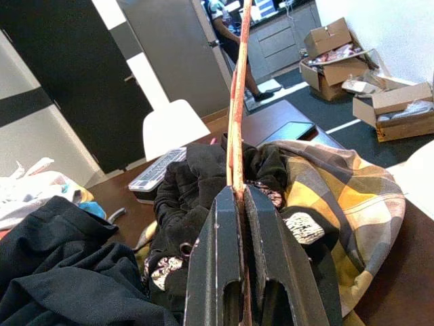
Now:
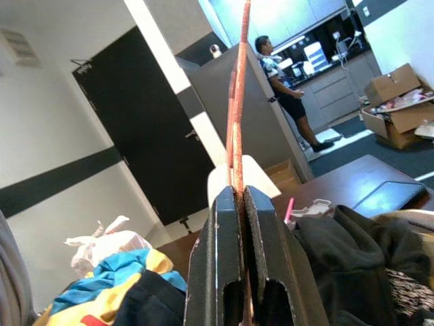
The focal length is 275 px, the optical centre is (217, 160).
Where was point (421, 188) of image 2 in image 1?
[311, 127]
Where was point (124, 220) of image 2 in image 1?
[49, 162]
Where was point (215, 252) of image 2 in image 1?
on the gripper
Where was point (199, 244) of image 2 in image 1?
on the gripper
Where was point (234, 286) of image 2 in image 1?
on the gripper
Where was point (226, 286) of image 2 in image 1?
on the gripper
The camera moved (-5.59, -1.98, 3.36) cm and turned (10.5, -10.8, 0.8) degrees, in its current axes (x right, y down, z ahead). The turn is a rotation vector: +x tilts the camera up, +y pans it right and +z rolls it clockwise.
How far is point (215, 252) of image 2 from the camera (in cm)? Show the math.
Match in image 1: it moves with the camera, so can't triangulate
Estimated depth ≈ 7.1 cm
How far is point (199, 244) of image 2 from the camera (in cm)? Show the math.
Match in image 1: it moves with the camera, so can't triangulate
Estimated depth ≈ 8.1 cm
